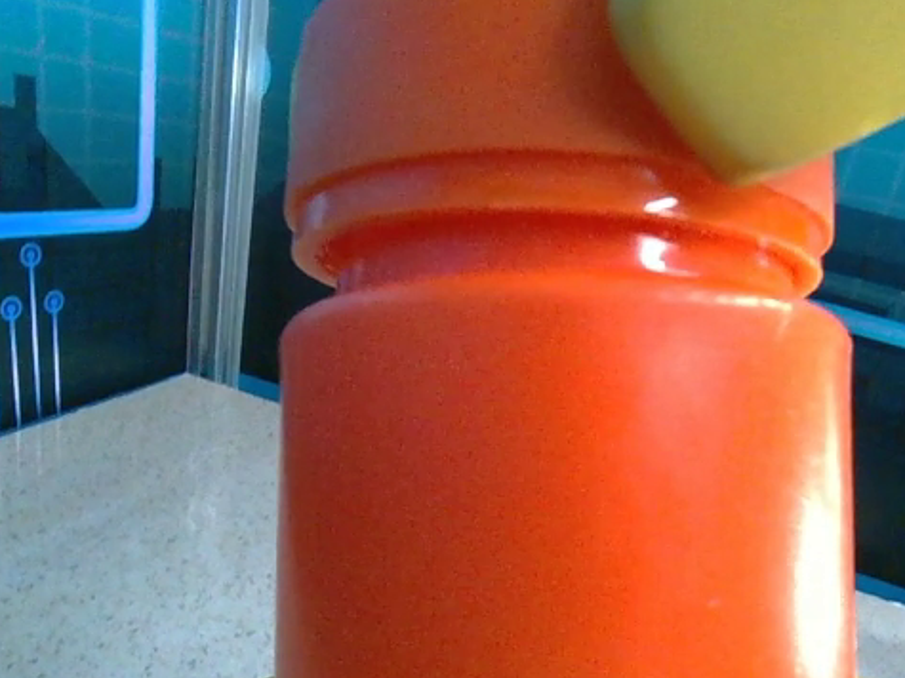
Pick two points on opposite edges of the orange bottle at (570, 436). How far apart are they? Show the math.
Actual size ≈ 4.5 cm
Edge pixels: (284, 436), (846, 436)
Size in the image = 846 − 284 = 562 px
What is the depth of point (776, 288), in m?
0.06
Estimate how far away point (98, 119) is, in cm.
57.6
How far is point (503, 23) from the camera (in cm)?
4.9
